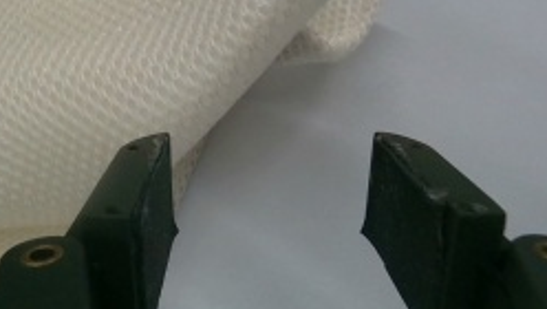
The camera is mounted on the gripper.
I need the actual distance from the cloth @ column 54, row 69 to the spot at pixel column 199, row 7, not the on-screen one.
The distance separating the cloth @ column 54, row 69 and the spot at pixel column 199, row 7 is roughly 54 millimeters.
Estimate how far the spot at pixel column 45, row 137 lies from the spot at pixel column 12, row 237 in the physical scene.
Measured in 3D, the distance from the spot at pixel column 12, row 237 to the spot at pixel column 45, row 137 is 50 millimeters.
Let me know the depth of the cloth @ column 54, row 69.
Seen from the camera, the cloth @ column 54, row 69 lies at a depth of 158 millimeters.
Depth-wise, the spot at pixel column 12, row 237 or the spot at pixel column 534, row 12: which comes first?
Of the spot at pixel column 534, row 12 and the spot at pixel column 12, row 237, the one nearer the lens is the spot at pixel column 12, row 237.
